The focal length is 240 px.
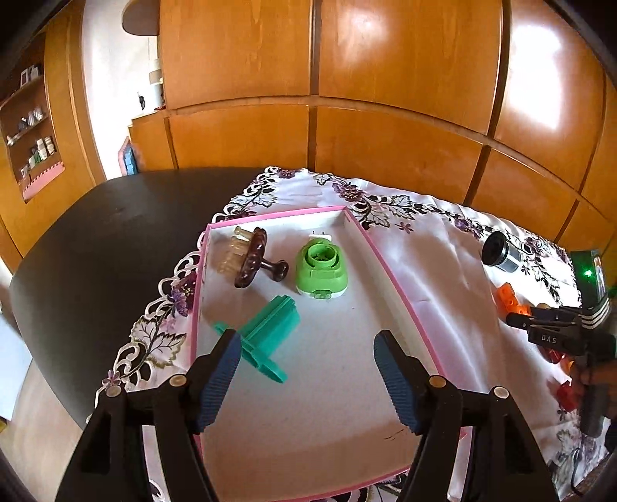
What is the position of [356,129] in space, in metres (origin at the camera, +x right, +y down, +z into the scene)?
(0.102, -0.290, 0.423)

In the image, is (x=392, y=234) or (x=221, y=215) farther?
(x=221, y=215)

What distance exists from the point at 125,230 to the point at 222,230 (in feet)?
0.78

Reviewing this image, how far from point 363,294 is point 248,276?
0.392 feet

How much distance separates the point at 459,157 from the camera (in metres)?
0.40

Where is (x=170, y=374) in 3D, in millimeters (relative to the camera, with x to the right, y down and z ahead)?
(-128, 98, 180)

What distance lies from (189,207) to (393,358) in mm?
418

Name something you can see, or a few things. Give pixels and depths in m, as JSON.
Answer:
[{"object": "pink box", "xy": [365, 309], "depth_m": 0.234}]

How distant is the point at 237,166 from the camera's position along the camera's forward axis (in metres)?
0.54

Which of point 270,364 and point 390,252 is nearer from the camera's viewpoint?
point 270,364

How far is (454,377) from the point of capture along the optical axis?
0.18 metres

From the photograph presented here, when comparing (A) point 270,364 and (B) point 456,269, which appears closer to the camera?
(A) point 270,364

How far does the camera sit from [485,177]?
1.321 feet

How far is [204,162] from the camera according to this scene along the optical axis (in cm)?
54.1

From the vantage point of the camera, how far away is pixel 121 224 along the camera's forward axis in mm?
363

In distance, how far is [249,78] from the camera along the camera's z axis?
0.37 m

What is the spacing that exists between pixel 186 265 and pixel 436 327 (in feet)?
1.01

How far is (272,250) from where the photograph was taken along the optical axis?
293 mm
